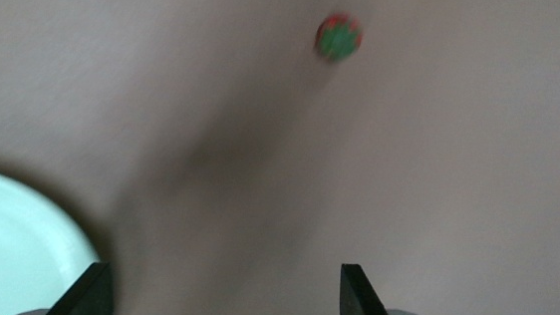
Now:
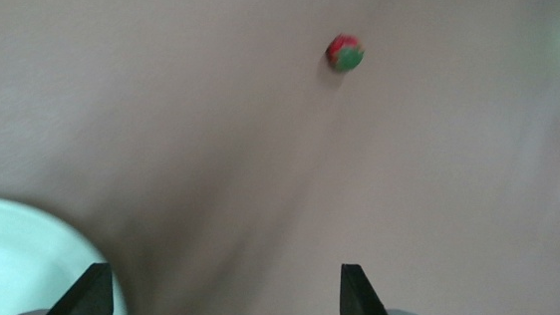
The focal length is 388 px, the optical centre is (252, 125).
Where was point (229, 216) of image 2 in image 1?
[228, 185]
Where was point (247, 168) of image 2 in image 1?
[251, 133]
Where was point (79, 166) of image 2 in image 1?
[60, 128]
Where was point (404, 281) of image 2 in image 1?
[430, 261]
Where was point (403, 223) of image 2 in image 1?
[437, 199]
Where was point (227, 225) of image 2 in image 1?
[225, 195]
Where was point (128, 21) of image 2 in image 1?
out of view
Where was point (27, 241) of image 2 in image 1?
[6, 206]
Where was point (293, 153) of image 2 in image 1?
[308, 116]
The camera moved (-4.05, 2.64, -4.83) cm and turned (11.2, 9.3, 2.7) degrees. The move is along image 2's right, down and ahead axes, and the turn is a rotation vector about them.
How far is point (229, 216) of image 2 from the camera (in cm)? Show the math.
Match in image 1: (228, 185)
Lens distortion: small
With the camera's turn undone = (228, 185) rotated by (-11.2, -9.3, -2.7) degrees = (165, 272)
Parallax in x = 165 - 229 = -64 px
Pixels from centre = 165 - 252 = -87 px
Depth = (focal length * move right - pixels from centre * move ahead) / parallax = (388 * (-4.05) - (-87) * (-4.83)) / (-64) = (-1571.4 - 420.21) / (-64) = -1991.61 / (-64) = 31.1 cm
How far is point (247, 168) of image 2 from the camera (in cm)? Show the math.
Match in image 1: (251, 133)
Lens distortion: small
With the camera's turn undone = (251, 133) rotated by (-11.2, -9.3, -2.7) degrees = (189, 213)
Parallax in x = 189 - 247 = -58 px
Pixels from centre = 189 - 252 = -63 px
Depth = (focal length * move right - pixels from centre * move ahead) / parallax = (388 * (-4.05) - (-63) * (-4.83)) / (-58) = (-1571.4 - 304.29) / (-58) = -1875.69 / (-58) = 32.3 cm
